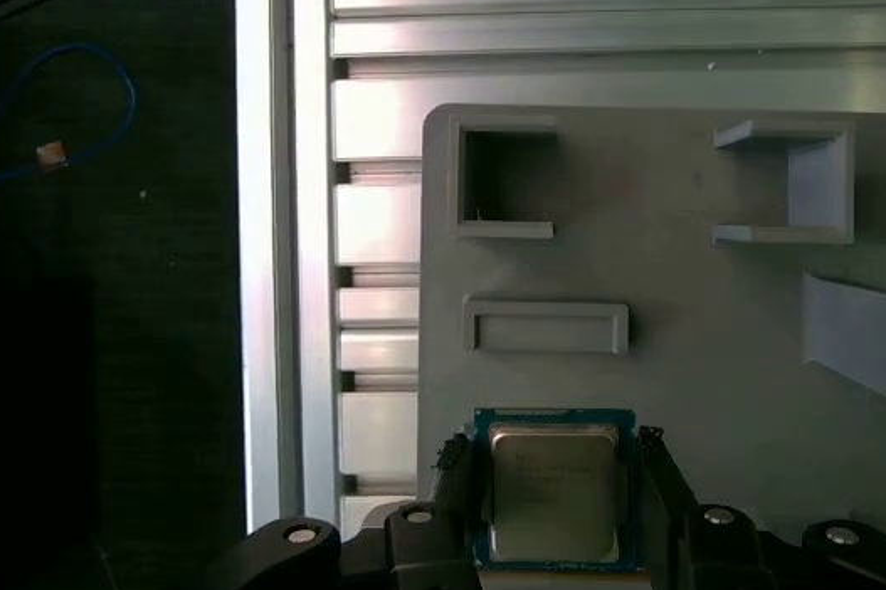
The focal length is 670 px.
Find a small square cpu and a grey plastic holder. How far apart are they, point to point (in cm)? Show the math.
Small square cpu: pixel (559, 483), depth ≈ 15.0 cm
Grey plastic holder: pixel (816, 147), depth ≈ 22.2 cm
Offset in the image plane ≈ 12.3 cm
Depth offset = 22.2 − 15.0 = 7.2 cm
Distance = √(offset in the image plane² + depth offset²) = √(12.3² + 7.2²) = 14.3 cm
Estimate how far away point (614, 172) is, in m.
0.246
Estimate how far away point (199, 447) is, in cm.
111.3
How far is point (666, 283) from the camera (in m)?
0.246
